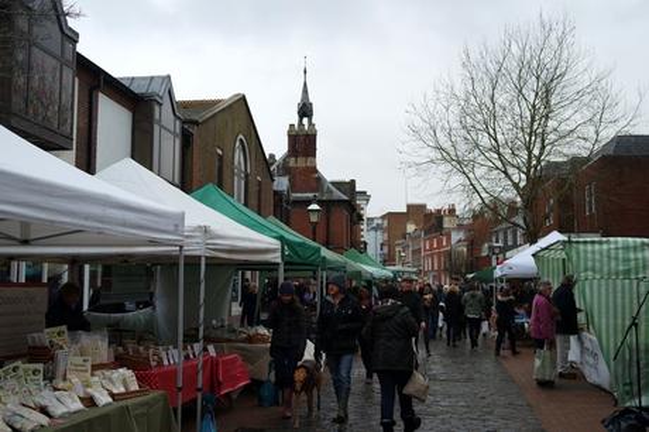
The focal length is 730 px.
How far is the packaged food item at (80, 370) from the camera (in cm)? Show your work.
Edges: (67, 369), (91, 369)
Real size ≈ 21.5 cm
Apparent size = 91 - 67 = 24 px
Distance from the camera = focal length · real size / apparent size = 730 · 21.5 / 24 = 654.0 cm
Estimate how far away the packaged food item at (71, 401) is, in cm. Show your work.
Edges: (59, 390), (80, 410)
Real size ≈ 22.2 cm
Apparent size = √((80 - 59)² + (410 - 390)²) = 29 px
Distance from the camera = focal length · real size / apparent size = 730 · 22.2 / 29 = 558.8 cm
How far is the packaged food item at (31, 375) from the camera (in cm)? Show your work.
Edges: (35, 363), (35, 387)
Real size ≈ 18.9 cm
Apparent size = 387 - 363 = 24 px
Distance from the camera = focal length · real size / apparent size = 730 · 18.9 / 24 = 574.9 cm
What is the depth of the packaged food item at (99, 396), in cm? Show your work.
Edges: (86, 388), (112, 401)
Real size ≈ 23.5 cm
Apparent size = √((112 - 86)² + (401 - 388)²) = 29 px
Distance from the camera = focal length · real size / apparent size = 730 · 23.5 / 29 = 591.6 cm
